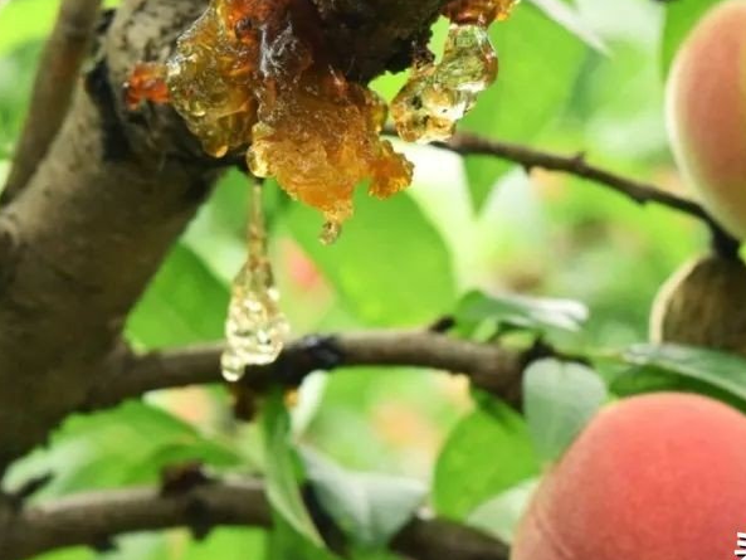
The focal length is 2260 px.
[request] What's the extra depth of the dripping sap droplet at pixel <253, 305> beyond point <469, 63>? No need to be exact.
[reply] 8 cm.
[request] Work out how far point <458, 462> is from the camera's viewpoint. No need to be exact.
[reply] 63 cm.
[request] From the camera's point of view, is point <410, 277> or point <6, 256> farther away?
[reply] Point <410, 277>.
